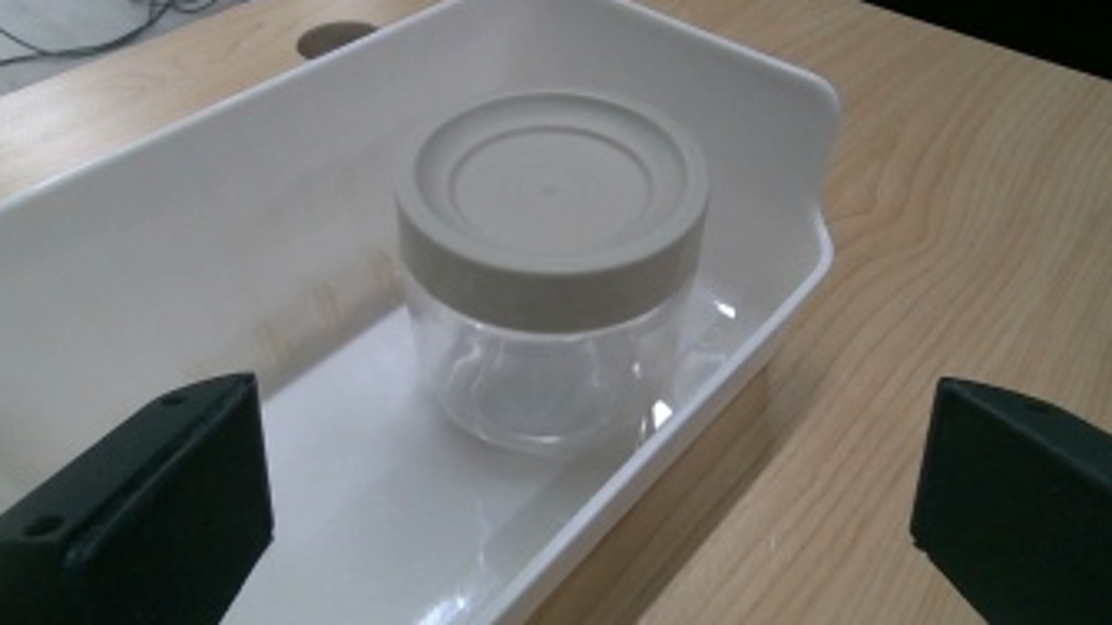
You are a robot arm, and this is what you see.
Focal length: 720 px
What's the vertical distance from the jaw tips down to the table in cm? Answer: 10.8
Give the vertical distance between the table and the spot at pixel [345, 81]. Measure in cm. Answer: 8.5
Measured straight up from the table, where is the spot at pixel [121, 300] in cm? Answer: 5.8
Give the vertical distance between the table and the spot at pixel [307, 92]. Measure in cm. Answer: 8.7
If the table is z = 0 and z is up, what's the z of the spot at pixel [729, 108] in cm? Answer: 7.5
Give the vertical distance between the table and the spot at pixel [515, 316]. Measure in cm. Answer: 8.0
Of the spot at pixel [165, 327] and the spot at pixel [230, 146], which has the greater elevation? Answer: spot at pixel [230, 146]
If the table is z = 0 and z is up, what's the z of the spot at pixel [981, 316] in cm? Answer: 0.0
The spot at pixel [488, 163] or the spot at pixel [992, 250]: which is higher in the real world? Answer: spot at pixel [488, 163]
